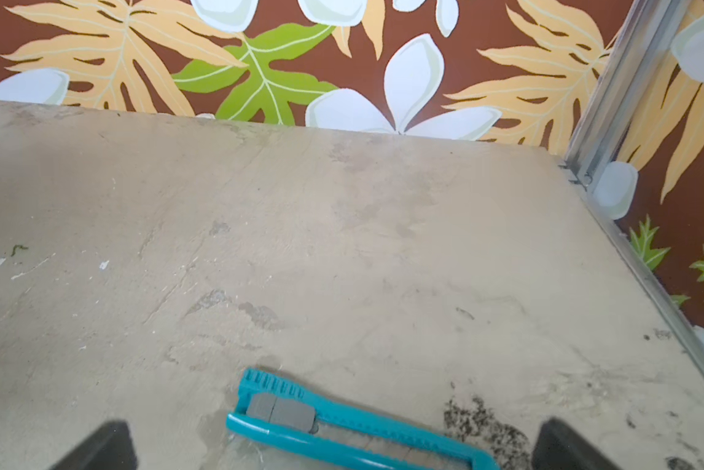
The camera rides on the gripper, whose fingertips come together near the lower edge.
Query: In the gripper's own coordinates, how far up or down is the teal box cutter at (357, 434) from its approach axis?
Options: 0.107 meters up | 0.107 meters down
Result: 0.107 meters down
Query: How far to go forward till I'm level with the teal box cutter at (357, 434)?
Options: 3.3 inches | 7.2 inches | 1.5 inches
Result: 3.3 inches
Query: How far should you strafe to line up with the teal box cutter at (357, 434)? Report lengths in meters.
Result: 0.013 meters to the right.
